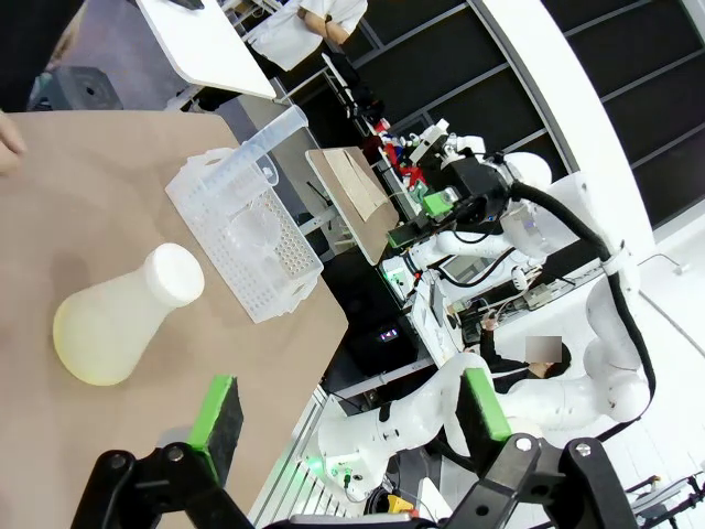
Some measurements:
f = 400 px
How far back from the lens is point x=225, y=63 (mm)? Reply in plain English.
The distance between the lens and point x=225, y=63 is 1061 mm.
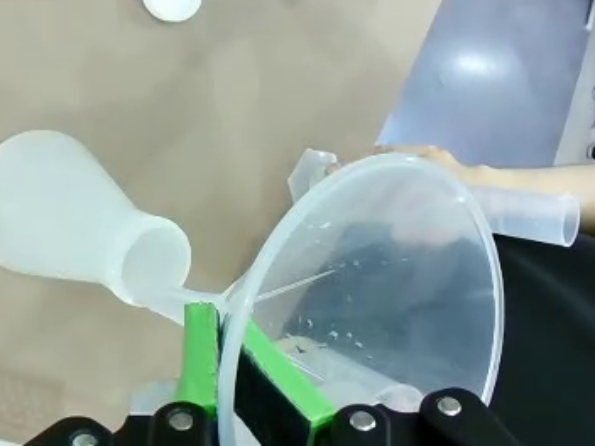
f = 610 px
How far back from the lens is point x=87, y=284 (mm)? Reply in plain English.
The distance between the lens and point x=87, y=284 is 464 mm.
